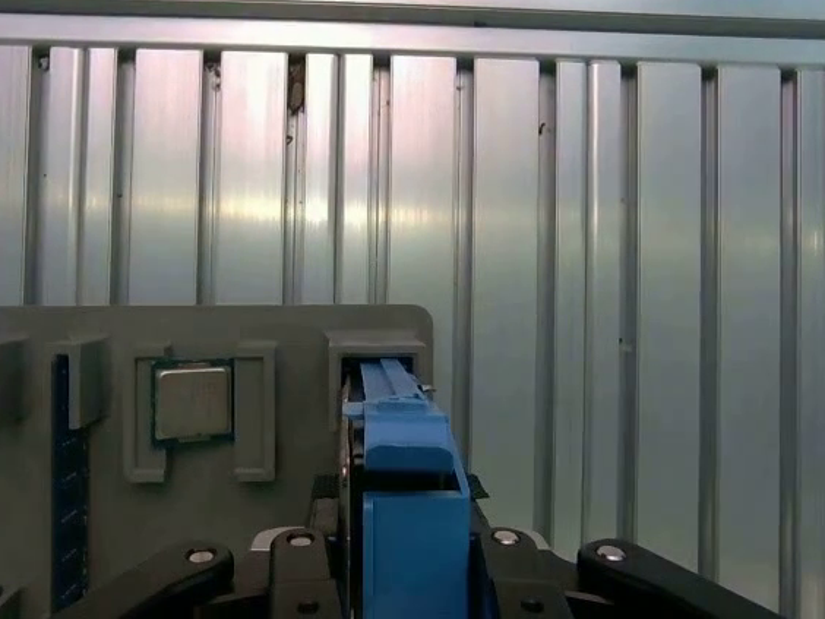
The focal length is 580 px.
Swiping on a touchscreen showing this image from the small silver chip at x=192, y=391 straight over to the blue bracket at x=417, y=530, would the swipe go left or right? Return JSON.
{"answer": "right"}
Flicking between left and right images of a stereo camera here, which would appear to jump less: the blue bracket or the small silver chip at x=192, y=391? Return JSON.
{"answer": "the small silver chip"}
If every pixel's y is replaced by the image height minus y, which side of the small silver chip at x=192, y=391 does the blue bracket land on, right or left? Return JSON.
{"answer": "right"}
